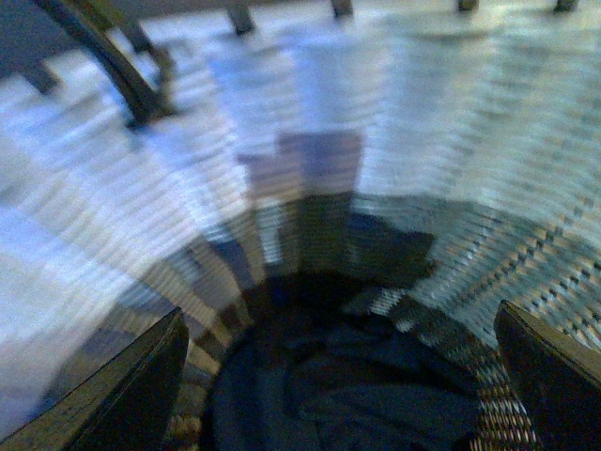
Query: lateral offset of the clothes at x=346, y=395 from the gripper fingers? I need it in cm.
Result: right by 3.3
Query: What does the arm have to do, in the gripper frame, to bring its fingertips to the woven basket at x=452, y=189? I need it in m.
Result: right by 0.095, then down by 0.035, then forward by 0.161
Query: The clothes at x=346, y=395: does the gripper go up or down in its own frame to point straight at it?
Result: down
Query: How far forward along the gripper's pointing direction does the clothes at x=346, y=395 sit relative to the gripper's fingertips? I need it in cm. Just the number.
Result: 14.0
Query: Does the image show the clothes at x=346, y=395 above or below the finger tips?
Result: Below.
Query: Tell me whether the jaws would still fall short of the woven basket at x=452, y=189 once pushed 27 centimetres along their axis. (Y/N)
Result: N.
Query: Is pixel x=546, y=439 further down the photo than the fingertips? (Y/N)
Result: Y.
